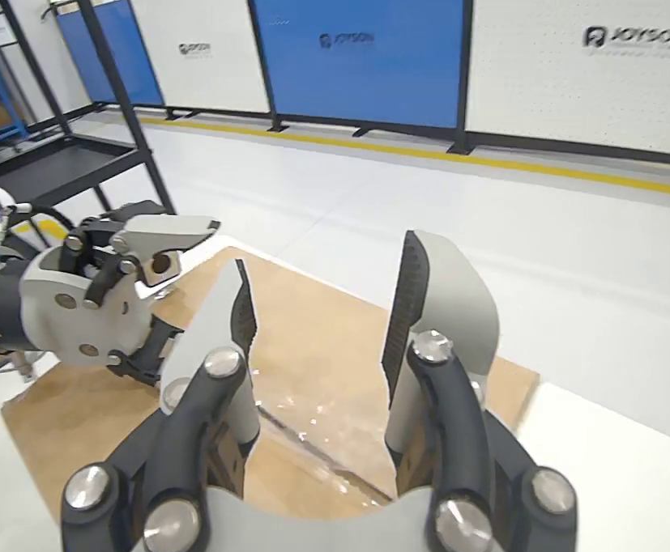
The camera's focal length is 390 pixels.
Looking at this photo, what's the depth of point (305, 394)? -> 26 centimeters
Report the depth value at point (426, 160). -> 219 centimeters
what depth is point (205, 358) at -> 9 centimeters
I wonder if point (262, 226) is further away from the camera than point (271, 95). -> no
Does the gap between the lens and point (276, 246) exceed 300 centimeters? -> no
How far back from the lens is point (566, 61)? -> 172 centimeters
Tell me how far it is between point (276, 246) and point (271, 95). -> 154 centimeters
